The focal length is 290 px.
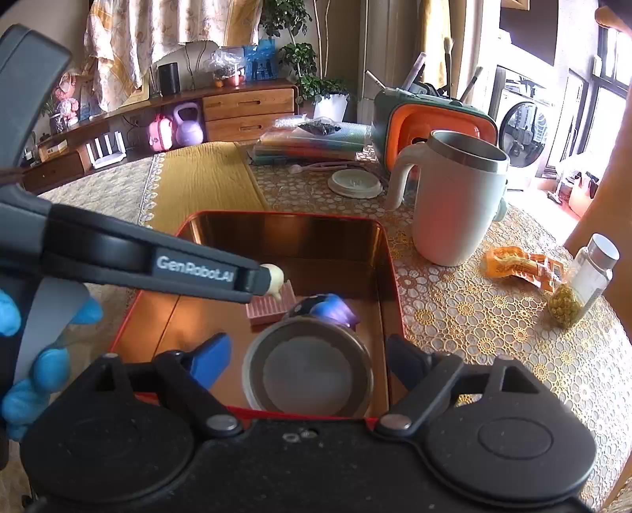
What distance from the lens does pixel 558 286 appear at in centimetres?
26.8

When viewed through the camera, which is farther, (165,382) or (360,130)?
(360,130)

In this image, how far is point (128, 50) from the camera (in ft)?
3.627

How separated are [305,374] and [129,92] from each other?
196.0cm

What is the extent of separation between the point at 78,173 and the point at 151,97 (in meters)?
0.667

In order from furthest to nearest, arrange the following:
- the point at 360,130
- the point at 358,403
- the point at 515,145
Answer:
the point at 515,145 → the point at 360,130 → the point at 358,403

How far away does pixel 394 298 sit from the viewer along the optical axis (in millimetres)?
198

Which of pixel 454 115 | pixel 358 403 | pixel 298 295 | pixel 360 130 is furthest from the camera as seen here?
pixel 360 130

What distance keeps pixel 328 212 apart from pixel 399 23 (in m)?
1.483

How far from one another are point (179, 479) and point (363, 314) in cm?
22.5

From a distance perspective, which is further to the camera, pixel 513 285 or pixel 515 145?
pixel 515 145

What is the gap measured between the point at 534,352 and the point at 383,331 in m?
0.163

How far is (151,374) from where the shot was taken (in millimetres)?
79

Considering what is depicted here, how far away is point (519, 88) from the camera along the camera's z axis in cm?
118.7

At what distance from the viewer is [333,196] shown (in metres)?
0.419

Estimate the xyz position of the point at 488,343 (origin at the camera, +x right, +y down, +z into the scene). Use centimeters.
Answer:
(16.5, 6.9, 23.0)

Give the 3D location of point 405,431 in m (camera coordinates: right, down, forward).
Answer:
(0.020, 0.034, 0.052)

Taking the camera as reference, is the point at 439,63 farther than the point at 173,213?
Yes

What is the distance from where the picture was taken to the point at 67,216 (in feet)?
0.204

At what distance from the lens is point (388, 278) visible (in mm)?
222

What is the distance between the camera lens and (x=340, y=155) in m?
0.482

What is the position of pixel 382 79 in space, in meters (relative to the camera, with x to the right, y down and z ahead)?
(0.403, -1.057, 1.354)

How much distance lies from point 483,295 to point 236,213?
0.870 ft
